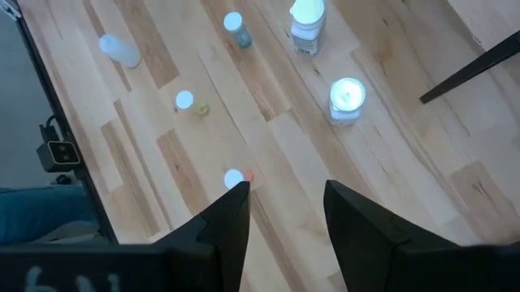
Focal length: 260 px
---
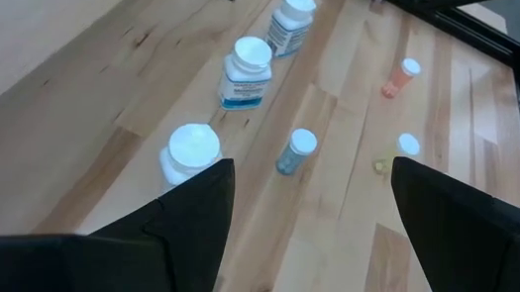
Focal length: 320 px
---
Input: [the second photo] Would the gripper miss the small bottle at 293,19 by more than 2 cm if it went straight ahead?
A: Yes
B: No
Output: A
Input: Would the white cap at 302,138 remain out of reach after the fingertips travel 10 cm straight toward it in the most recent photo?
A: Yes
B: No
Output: A
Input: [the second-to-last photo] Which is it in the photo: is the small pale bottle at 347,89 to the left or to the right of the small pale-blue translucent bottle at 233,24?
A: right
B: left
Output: A
